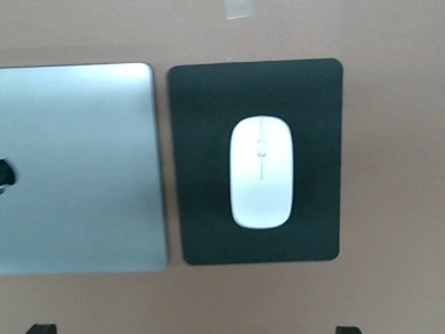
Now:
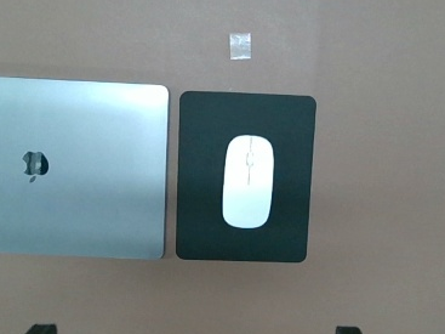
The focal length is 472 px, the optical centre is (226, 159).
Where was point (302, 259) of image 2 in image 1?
[334, 256]
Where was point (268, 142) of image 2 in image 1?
[283, 123]
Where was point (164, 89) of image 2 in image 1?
[144, 67]
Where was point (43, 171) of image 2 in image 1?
[11, 181]
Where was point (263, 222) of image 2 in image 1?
[284, 220]
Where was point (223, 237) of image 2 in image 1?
[237, 239]
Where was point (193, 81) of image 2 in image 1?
[181, 53]
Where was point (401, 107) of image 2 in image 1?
out of view
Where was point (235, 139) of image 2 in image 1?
[241, 122]
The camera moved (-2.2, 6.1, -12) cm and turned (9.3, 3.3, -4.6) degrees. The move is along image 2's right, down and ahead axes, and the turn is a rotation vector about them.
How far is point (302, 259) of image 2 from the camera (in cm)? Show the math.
Match in image 1: (334, 256)
Lens distortion: small
With the camera's turn undone = (334, 256) rotated by (-9.3, -3.3, 4.6) degrees = (299, 345)
Shift in y = 345 - 259 = 86 px
Pixels from centre = 345 - 159 = 186 px
Depth = (focal length * move down - pixels from centre * move ahead) / shift = (472 * 6.1 - 186 * (-12)) / 86 = (2879.2 - (-2232)) / 86 = 5111.2 / 86 = 59.4 cm
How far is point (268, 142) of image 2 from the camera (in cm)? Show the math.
Match in image 1: (283, 123)
Lens distortion: small
With the camera's turn undone = (283, 123) rotated by (-9.3, -3.3, 4.6) degrees = (255, 203)
Shift in y = 203 - 142 = 61 px
Pixels from centre = 203 - 159 = 44 px
Depth = (focal length * move down - pixels from centre * move ahead) / shift = (472 * 6.1 - 44 * (-12)) / 61 = (2879.2 - (-528)) / 61 = 3407.2 / 61 = 55.9 cm
